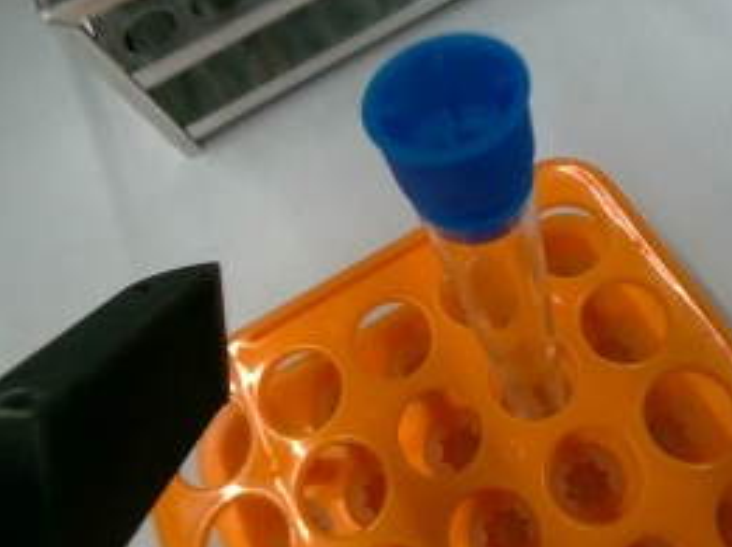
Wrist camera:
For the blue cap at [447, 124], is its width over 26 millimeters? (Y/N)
N.

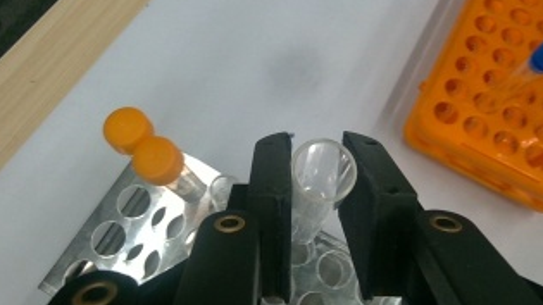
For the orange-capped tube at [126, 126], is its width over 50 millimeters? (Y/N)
N.

